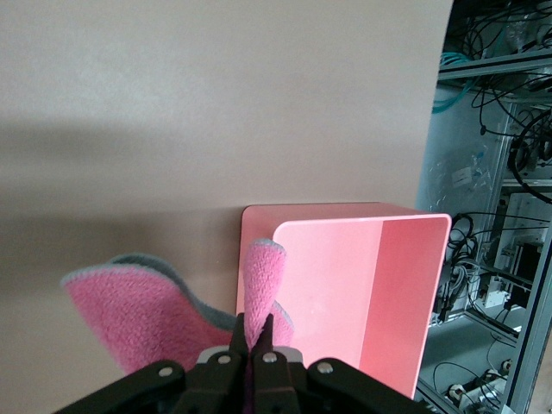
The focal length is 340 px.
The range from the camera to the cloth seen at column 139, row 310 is 170 mm.
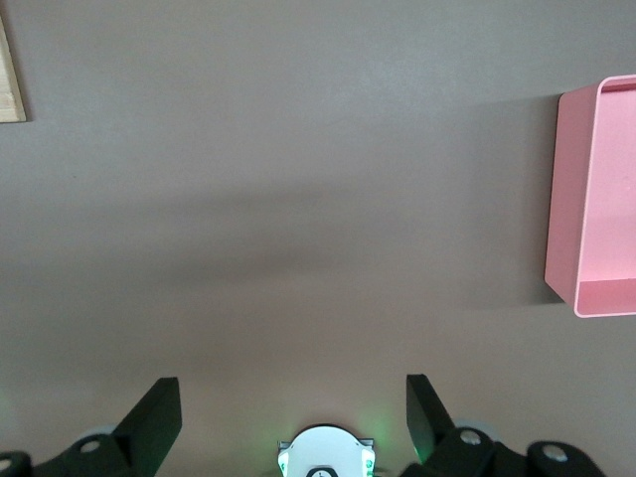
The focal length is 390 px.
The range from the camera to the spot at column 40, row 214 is 644 mm.
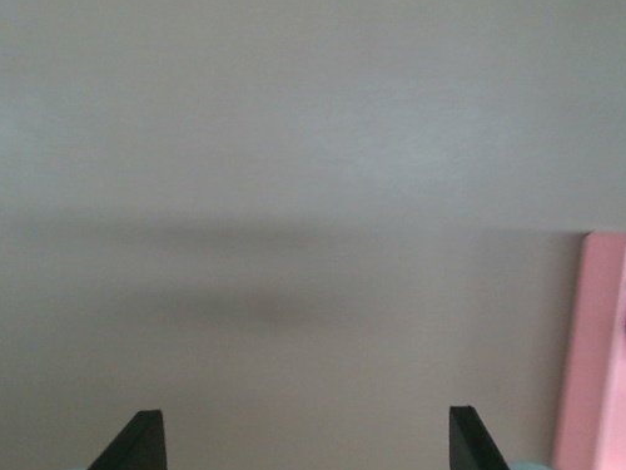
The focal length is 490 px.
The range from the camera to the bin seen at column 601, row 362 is 491 mm.
